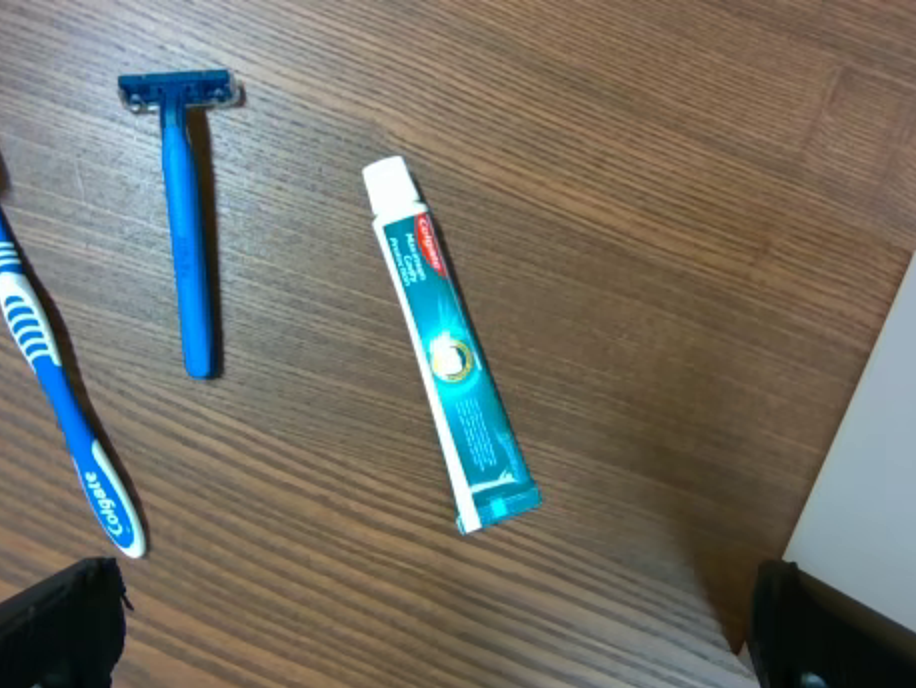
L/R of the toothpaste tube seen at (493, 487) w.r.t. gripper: right
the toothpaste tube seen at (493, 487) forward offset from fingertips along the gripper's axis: 0.134 m
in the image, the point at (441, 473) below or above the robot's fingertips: above
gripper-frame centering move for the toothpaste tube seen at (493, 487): 0.021 m to the right, 0.082 m down
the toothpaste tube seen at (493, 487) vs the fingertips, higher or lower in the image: higher
